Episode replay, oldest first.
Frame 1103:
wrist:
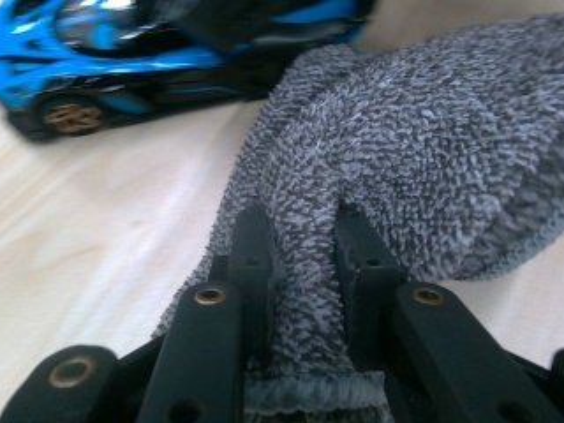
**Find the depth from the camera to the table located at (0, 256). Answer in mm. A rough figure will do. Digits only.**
125

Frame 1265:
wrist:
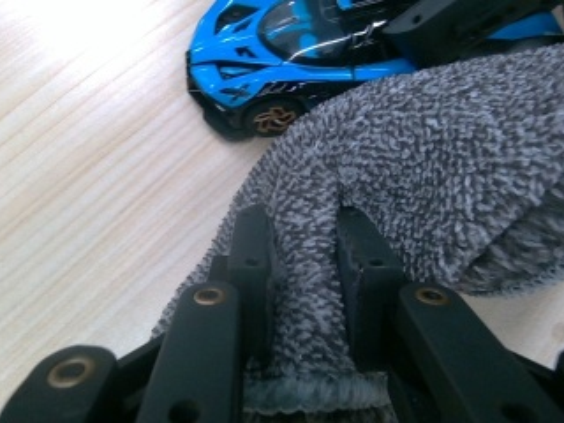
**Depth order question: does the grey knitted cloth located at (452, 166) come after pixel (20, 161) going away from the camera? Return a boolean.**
false

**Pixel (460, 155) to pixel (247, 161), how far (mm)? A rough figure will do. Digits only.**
93

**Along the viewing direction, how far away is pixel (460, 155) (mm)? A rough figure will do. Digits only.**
75

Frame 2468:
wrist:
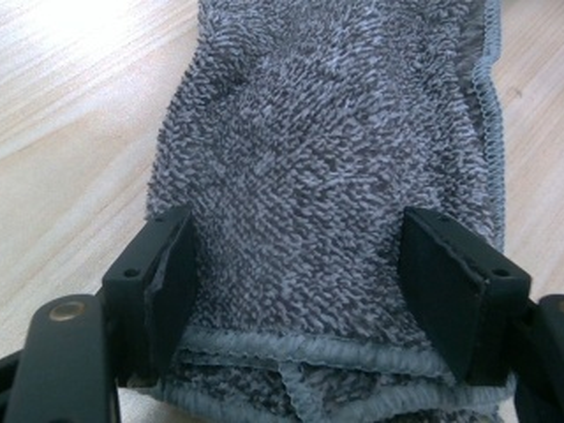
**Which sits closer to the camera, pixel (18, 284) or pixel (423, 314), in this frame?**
pixel (423, 314)

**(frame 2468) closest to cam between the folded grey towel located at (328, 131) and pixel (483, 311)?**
pixel (483, 311)

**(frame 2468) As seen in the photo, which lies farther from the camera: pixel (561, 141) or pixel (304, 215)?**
pixel (561, 141)

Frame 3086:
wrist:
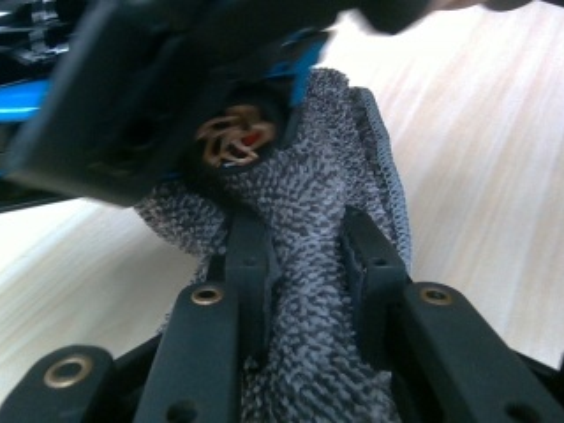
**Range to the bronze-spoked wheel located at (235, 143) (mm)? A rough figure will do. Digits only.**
91

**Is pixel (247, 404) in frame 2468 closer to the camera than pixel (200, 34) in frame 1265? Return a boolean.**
true

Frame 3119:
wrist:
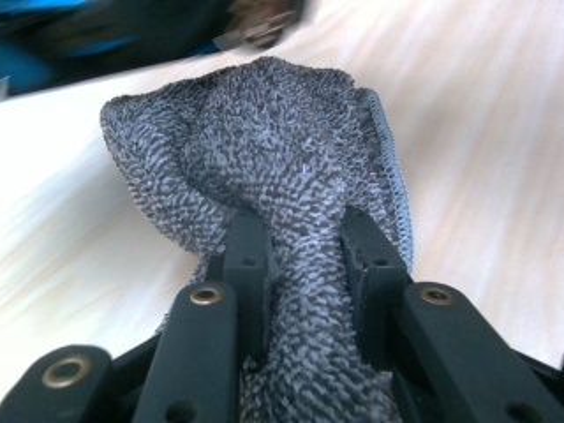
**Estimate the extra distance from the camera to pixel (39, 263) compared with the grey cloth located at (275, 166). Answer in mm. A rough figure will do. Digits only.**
64

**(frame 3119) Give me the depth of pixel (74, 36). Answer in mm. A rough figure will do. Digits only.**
99

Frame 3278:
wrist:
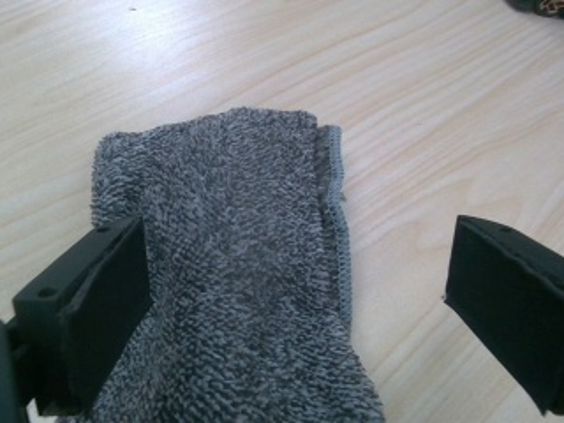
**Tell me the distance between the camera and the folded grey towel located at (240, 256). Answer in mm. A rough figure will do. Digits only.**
129

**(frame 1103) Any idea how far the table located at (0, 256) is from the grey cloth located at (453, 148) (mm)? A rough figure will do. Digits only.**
143

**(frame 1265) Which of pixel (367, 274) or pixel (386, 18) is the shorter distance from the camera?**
pixel (367, 274)

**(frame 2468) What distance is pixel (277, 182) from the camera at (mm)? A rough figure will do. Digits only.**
93

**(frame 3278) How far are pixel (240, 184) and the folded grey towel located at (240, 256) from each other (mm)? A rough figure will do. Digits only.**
30

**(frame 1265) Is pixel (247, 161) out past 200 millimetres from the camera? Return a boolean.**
false

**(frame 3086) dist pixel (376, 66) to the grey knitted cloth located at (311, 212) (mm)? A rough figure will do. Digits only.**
206

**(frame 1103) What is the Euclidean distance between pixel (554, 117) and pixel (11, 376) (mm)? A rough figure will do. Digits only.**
159

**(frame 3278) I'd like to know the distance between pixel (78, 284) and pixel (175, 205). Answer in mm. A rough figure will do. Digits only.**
64

